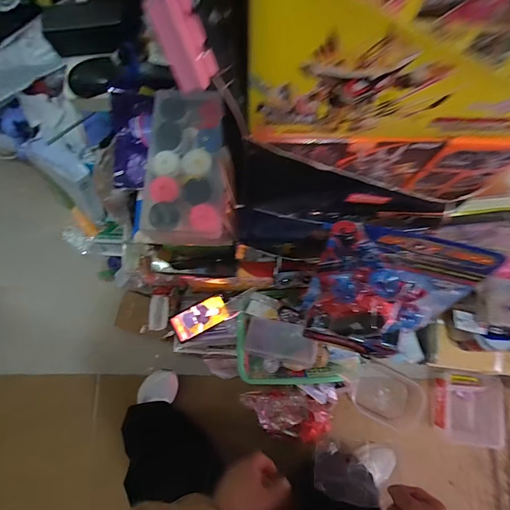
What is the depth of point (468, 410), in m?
1.04
